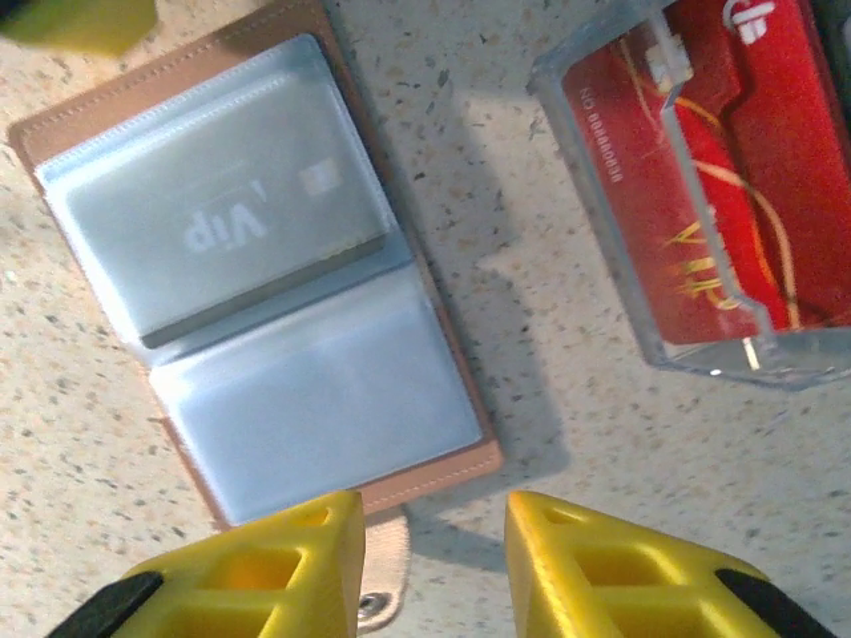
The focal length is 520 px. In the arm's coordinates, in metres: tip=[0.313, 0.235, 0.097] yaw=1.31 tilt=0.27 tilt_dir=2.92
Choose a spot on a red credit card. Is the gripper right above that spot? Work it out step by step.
Red credit card: pixel (758, 106)
Going straight down, the gripper lands at: (436, 386)
Offset right in the image ~ 0.075 m
Offset up in the image ~ 0.077 m
Image right, in the arm's axes = (cos(yaw), sin(yaw)) = (cos(1.31), sin(1.31)) = (0.258, 0.966)
Image up, in the arm's axes = (-sin(yaw), cos(yaw)) = (-0.966, 0.258)
Move = offset right * image right + offset up * image up = 0.075 * (0.258, 0.966) + 0.077 * (-0.966, 0.258) = (-0.055, 0.092) m
New position = tip + move = (0.313, 0.235) + (-0.055, 0.092) = (0.258, 0.327) m
Length of the move = sqrt((-0.055)**2 + 0.092**2) = 0.107 m
Lined up (within 0.02 m)? 0.107 >= 0.02, so no
